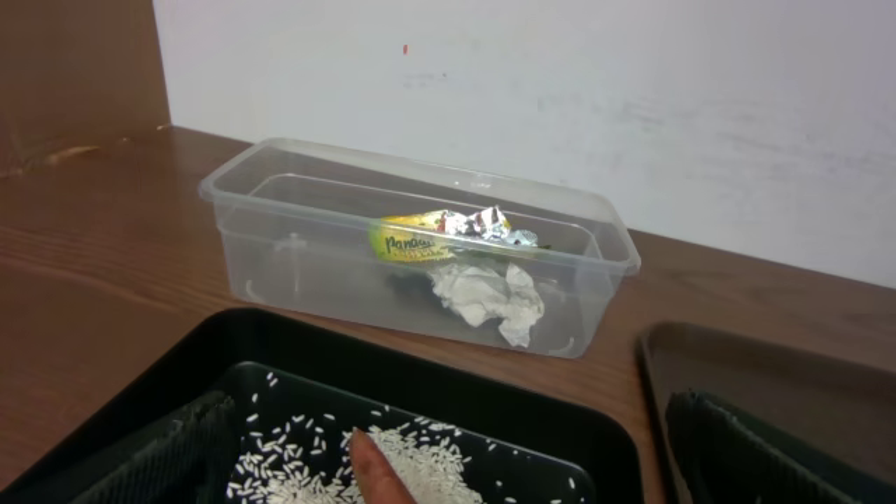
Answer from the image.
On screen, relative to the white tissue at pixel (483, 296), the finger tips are lower.
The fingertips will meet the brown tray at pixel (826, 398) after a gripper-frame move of 30.9 cm to the right, 19.9 cm down and 21.0 cm forward.
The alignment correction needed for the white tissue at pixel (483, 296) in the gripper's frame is 2.3 cm to the right and 10.1 cm down.
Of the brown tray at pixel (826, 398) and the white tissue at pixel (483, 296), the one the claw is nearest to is the white tissue.
